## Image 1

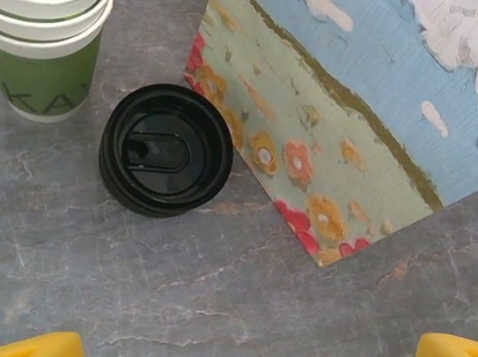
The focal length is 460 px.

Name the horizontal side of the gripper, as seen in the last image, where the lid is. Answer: Left
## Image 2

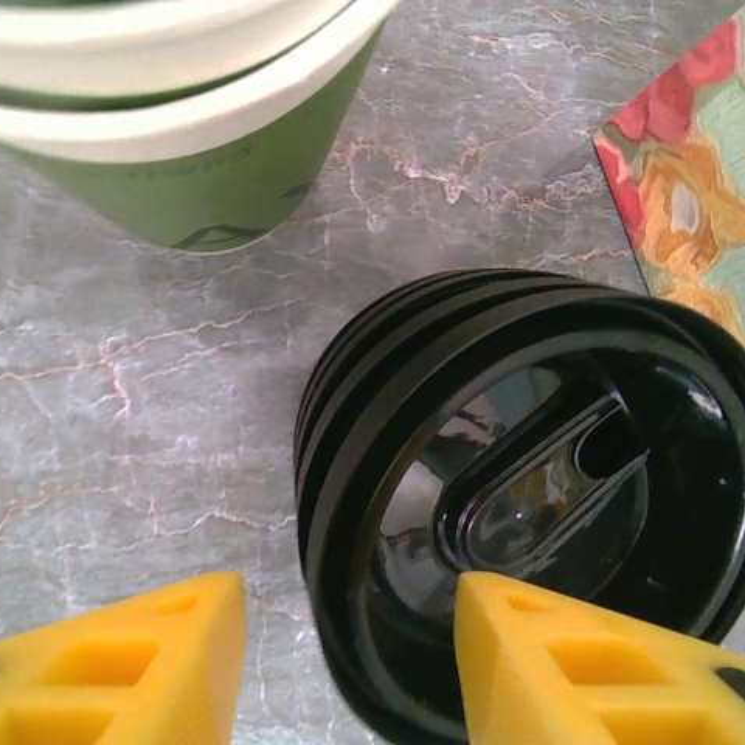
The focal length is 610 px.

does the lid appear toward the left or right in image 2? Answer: Right
